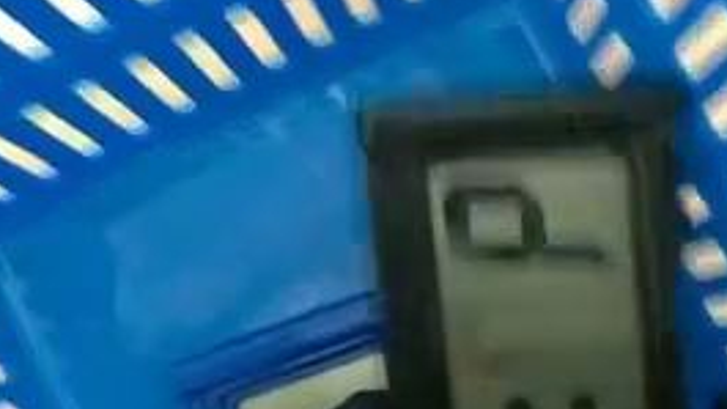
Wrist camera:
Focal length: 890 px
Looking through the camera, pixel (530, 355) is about 93 millimeters away.
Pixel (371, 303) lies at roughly 137 millimeters from the camera.
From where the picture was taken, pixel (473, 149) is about 97 millimeters away.
